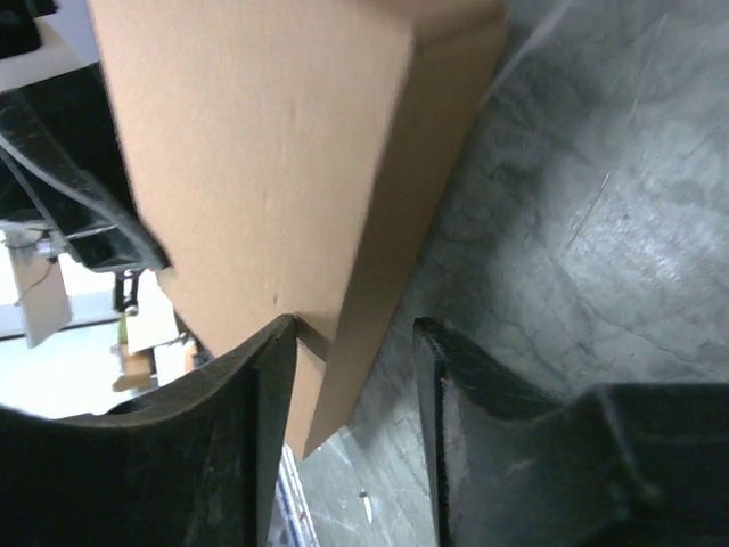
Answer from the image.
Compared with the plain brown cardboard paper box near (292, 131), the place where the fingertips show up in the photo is lower.
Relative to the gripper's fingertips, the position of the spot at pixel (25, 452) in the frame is lower.
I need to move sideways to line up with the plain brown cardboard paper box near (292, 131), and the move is 0.016m to the left.
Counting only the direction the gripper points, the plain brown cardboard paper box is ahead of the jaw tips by 0.010m.
